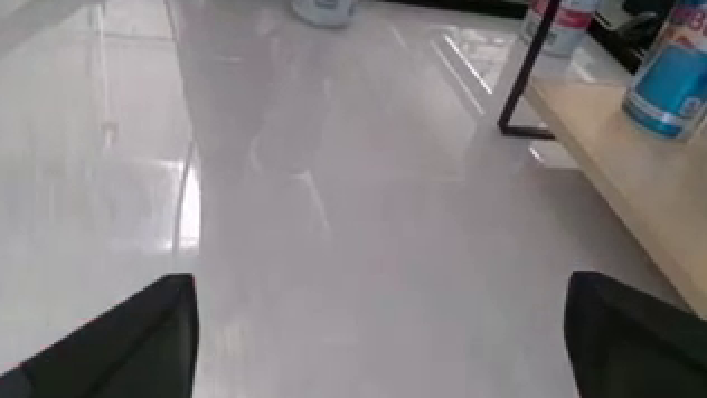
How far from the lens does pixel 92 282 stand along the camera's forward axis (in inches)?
13.06

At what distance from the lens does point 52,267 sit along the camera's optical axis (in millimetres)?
333

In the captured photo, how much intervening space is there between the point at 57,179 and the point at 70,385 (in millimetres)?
340

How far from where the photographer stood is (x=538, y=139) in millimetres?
555

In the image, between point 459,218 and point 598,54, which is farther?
point 598,54

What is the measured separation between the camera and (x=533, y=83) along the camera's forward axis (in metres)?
0.52

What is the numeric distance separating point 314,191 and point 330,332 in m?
0.11

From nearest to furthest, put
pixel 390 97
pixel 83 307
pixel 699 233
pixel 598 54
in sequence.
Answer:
pixel 83 307
pixel 699 233
pixel 390 97
pixel 598 54

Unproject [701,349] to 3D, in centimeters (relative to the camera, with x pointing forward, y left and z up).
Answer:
(8.2, -3.8, -1.7)

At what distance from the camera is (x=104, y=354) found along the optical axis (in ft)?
0.25

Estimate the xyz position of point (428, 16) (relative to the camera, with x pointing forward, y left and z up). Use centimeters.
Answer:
(69.6, -7.0, 17.4)

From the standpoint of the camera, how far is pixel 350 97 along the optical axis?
0.53m

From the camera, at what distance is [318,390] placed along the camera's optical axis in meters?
0.32

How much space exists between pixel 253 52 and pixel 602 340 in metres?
0.49

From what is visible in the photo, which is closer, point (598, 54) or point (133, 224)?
point (133, 224)

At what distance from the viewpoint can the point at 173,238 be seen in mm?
369

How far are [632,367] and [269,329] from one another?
260 mm

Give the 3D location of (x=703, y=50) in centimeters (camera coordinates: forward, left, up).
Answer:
(45.2, -21.3, 9.1)

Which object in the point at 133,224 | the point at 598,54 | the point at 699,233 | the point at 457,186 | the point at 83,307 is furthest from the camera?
the point at 598,54

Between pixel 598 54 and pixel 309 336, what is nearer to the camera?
pixel 309 336

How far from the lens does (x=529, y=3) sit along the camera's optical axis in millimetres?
753

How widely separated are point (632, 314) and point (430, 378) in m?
0.26

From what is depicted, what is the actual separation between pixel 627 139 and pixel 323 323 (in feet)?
0.84
